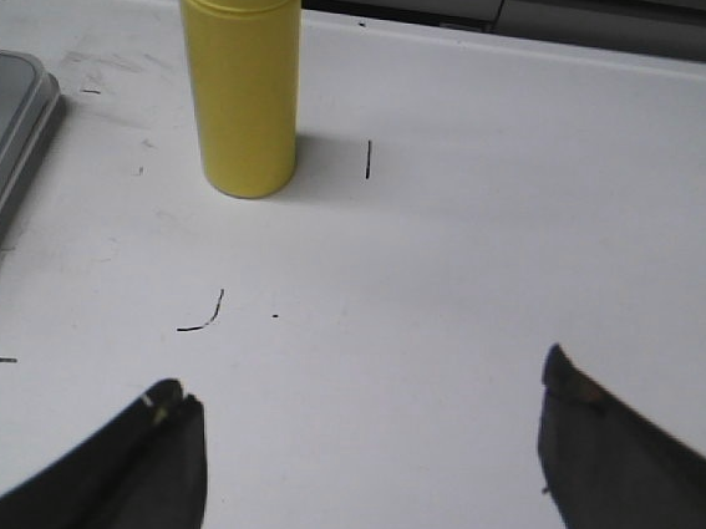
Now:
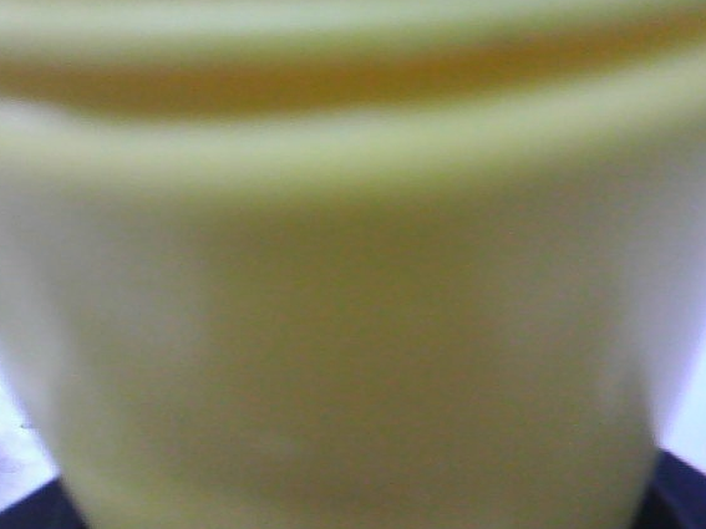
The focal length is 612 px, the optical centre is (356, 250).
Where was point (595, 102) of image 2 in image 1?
out of view
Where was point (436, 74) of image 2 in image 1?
out of view
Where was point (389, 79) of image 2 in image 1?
out of view
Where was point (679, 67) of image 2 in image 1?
out of view
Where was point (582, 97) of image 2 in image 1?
out of view
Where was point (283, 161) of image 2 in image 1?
out of view
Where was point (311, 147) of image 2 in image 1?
out of view
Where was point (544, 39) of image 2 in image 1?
out of view
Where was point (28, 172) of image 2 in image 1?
out of view
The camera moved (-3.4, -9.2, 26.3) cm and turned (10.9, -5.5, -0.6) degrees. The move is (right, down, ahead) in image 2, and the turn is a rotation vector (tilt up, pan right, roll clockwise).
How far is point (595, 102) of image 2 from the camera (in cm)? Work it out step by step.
In image 1: out of view, so can't triangulate
Depth by eye ≈ 25.0 cm
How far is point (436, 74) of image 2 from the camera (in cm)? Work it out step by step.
In image 1: out of view, so can't triangulate
Depth by eye ≈ 25.5 cm
